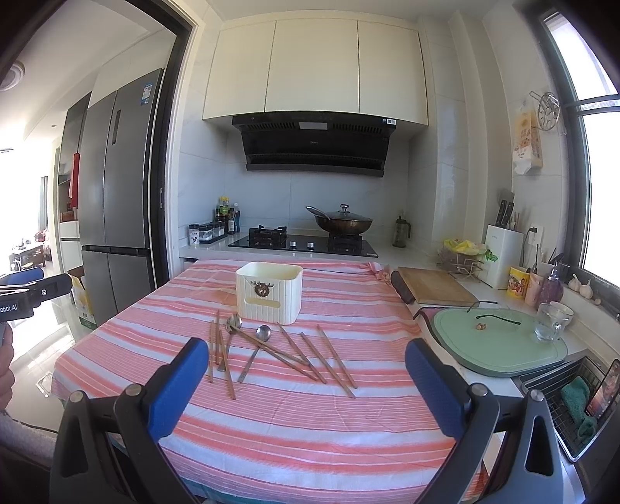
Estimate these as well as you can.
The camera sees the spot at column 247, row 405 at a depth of 13 inches.
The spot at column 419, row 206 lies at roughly 48 inches from the camera.
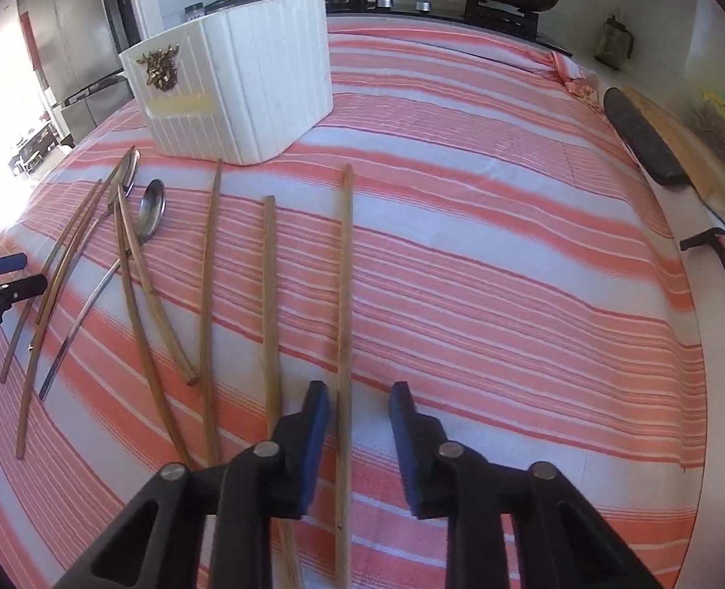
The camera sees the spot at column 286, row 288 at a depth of 6 inches.
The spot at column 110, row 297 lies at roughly 6 inches from the camera.
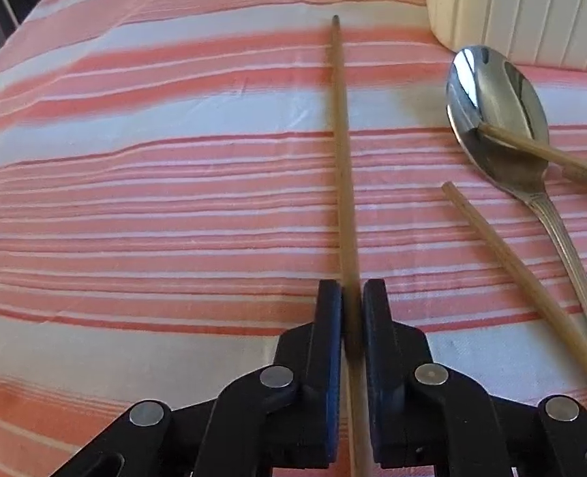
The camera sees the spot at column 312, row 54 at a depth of 8 inches.
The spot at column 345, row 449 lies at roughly 4 inches from the camera.
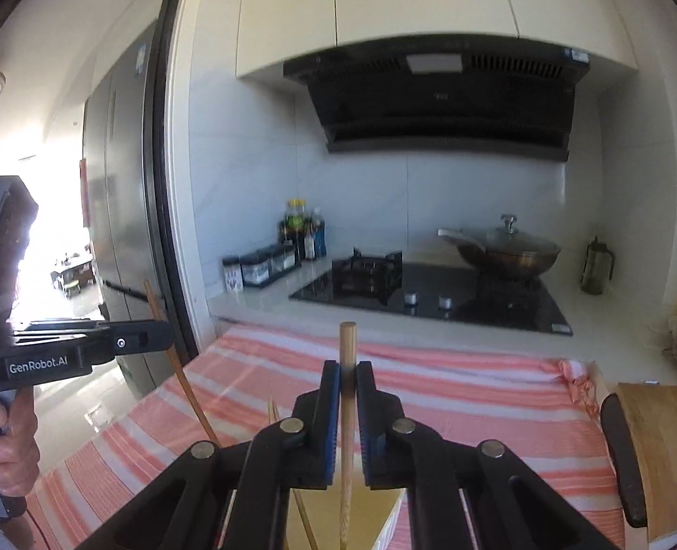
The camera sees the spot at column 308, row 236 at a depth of 46 inches.
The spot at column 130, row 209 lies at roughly 33 inches from the camera.
